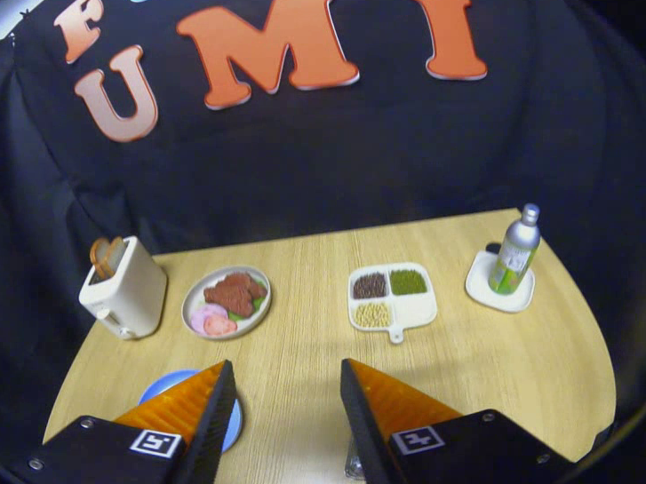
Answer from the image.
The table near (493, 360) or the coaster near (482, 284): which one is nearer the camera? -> Of the table near (493, 360) and the coaster near (482, 284), the shallower in depth is the table.
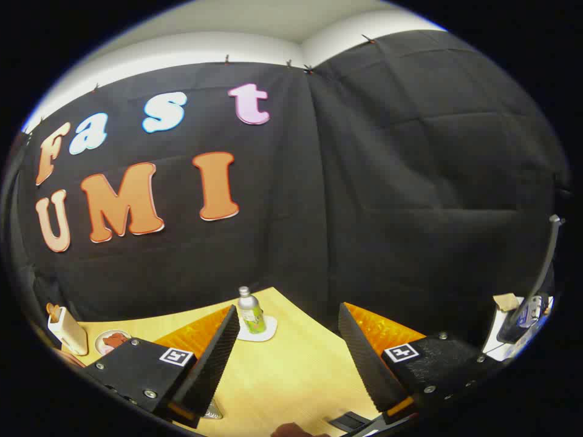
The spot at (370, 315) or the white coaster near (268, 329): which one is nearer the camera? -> Of the spot at (370, 315) and the white coaster near (268, 329), the shallower in depth is the spot at (370, 315).
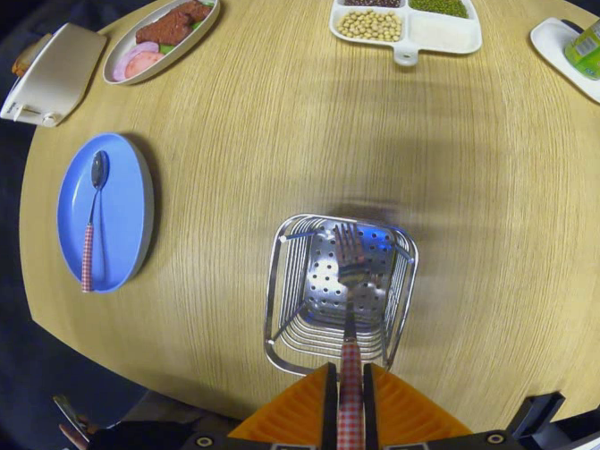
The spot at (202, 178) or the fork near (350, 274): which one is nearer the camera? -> Of the spot at (202, 178) and the fork near (350, 274), the shallower in depth is the fork near (350, 274).
